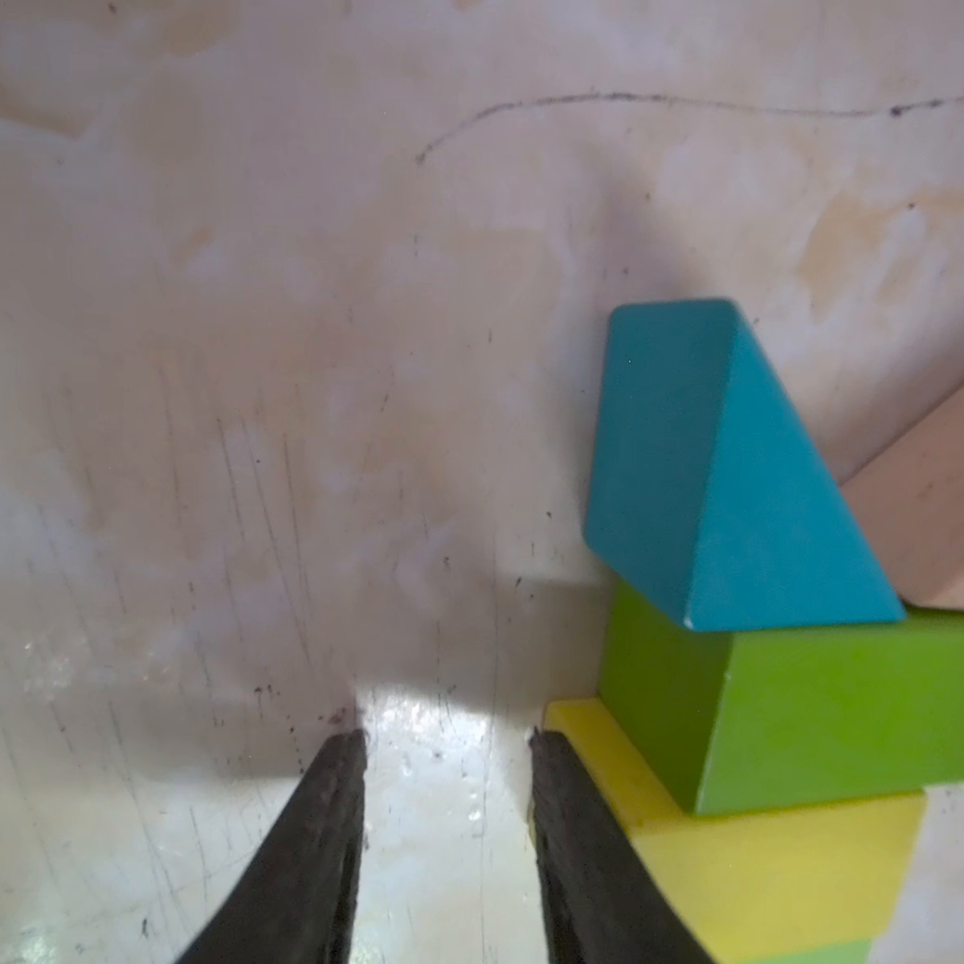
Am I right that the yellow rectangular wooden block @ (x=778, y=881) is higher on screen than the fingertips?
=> no
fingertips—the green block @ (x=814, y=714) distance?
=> 6.1 cm
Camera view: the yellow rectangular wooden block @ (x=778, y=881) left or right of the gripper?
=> right
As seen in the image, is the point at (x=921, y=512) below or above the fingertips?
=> above
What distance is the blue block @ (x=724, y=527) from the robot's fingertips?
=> 6.2 cm
